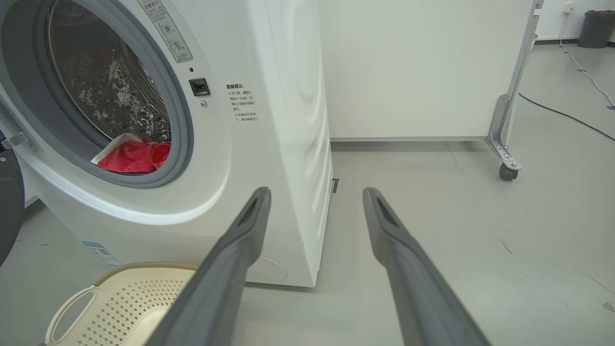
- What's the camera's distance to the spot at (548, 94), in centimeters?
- 118.0 centimeters.
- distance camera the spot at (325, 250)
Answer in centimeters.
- 59.8 centimeters.
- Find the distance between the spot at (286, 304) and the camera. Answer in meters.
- 0.496 meters.
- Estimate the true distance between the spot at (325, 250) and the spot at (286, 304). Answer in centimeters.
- 16.0 centimeters.
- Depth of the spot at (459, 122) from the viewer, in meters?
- 0.798 meters.
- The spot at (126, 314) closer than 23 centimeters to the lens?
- No.
